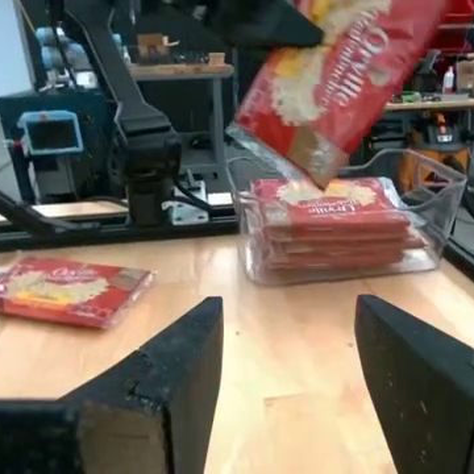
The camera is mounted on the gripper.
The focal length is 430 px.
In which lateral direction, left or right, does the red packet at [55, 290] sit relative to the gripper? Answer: left
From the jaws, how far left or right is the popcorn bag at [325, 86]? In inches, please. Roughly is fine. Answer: 2 inches right
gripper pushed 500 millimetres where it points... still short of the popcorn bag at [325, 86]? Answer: no
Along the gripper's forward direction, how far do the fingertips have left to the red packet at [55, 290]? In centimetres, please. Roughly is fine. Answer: 30 centimetres
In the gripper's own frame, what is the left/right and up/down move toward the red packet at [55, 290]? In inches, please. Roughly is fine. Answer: 8 inches left, 6 inches down
